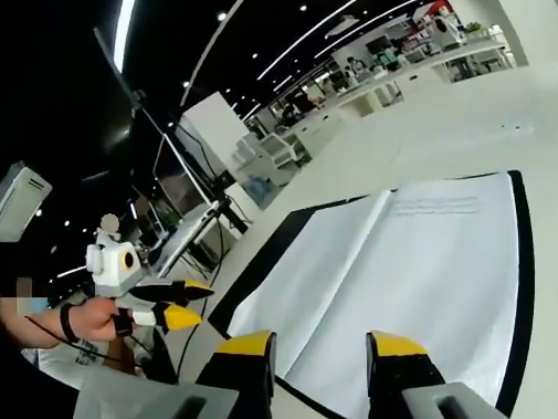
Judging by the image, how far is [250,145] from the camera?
3.85m

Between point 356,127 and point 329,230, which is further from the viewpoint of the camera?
point 356,127

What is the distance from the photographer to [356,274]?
0.790 ft

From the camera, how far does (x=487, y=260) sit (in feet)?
0.45

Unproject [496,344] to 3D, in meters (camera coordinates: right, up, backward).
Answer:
(0.138, -0.086, -0.081)

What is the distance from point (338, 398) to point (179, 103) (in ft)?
16.39

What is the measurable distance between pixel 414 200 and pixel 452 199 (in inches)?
2.06

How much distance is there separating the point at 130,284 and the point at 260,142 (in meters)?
3.48

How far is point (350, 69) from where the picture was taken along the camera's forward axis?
4.72 meters

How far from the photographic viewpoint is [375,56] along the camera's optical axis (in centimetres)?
446.9

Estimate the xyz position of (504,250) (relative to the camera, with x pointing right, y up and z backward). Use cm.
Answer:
(19.3, -3.0, -12.8)

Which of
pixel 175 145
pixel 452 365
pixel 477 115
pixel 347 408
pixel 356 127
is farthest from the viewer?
pixel 356 127

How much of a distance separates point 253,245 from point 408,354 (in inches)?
20.19

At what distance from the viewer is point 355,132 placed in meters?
0.86

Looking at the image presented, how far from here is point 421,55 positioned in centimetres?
263.0

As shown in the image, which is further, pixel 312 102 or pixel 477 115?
pixel 312 102

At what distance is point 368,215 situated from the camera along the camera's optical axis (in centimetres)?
31.8

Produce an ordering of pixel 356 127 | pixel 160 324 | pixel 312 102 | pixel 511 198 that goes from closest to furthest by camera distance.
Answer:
pixel 511 198, pixel 160 324, pixel 356 127, pixel 312 102

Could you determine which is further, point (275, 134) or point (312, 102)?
point (312, 102)

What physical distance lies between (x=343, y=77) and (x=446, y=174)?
5.61 m

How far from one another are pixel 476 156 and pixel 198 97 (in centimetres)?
515.5

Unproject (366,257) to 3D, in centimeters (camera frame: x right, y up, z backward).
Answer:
(10.0, -5.4, -25.1)

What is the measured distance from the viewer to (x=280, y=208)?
0.67 metres
